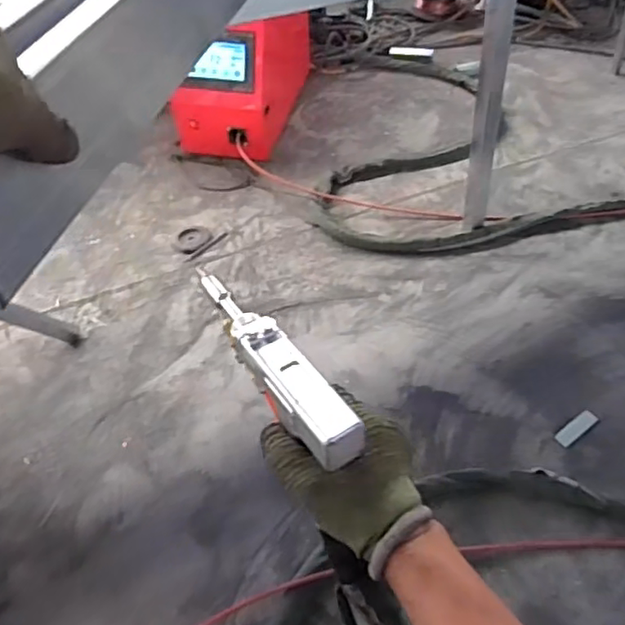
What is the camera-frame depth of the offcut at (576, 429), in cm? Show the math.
Opposite edges: (558, 444), (594, 413)
True size parallel to the image plane ≈ 9.1 cm
Size in pixels = sqrt((594 - 558)^2 + (444 - 413)^2) = 48 px
Focal length ≈ 620 px
Depth = focal length * true size / size in pixels = 620 * 9.1 / 48 = 117.5 cm
